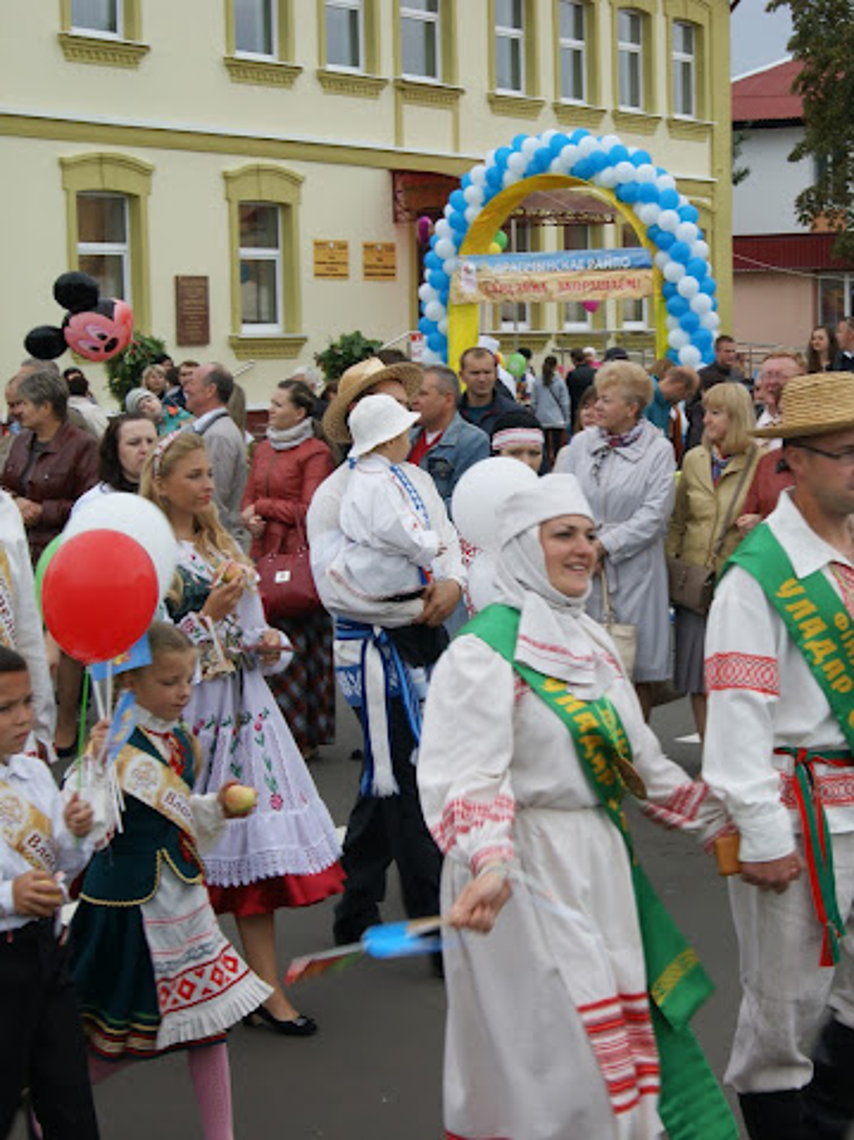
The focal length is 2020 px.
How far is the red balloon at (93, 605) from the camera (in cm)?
469.5
